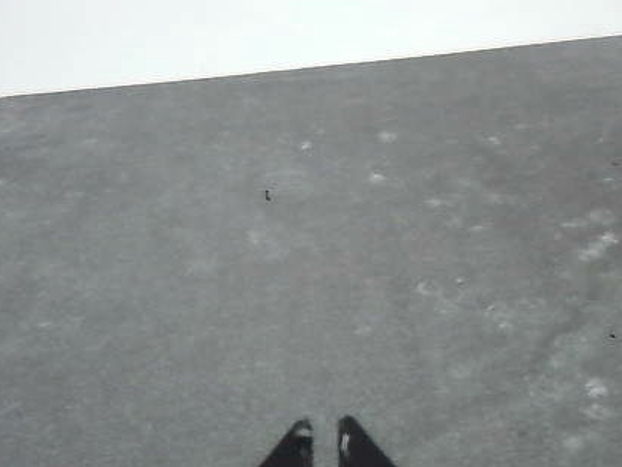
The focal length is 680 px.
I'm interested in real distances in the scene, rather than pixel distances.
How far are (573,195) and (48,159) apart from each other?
39.8cm

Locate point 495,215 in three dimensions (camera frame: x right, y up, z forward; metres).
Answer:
(0.112, 0.011, 0.415)

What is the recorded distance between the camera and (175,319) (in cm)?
35.5

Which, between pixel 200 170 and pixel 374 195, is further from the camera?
pixel 200 170

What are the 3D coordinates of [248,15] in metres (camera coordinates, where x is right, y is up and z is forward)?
(-0.061, 0.213, 0.686)

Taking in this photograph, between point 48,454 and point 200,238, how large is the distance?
174 millimetres

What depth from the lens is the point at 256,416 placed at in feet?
0.945

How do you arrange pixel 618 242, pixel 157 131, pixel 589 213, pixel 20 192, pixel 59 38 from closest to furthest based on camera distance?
pixel 618 242 < pixel 589 213 < pixel 20 192 < pixel 157 131 < pixel 59 38

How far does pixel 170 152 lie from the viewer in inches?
21.59

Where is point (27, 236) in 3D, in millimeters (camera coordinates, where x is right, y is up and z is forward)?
(-183, -2, 448)

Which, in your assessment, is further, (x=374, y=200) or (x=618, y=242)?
(x=374, y=200)

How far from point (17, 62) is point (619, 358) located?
0.630 meters

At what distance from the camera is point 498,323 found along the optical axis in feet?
1.068

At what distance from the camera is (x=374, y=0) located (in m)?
0.682

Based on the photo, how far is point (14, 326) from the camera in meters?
0.362

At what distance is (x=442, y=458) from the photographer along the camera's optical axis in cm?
25.8

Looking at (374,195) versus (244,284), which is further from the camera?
(374,195)

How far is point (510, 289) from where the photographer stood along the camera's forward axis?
0.349 meters

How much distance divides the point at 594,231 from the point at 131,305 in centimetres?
26.2

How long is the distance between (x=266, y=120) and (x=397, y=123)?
0.112 metres

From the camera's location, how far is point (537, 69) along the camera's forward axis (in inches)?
24.88

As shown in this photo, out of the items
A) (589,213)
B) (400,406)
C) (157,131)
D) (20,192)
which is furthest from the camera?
(157,131)

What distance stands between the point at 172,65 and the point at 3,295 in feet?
1.242
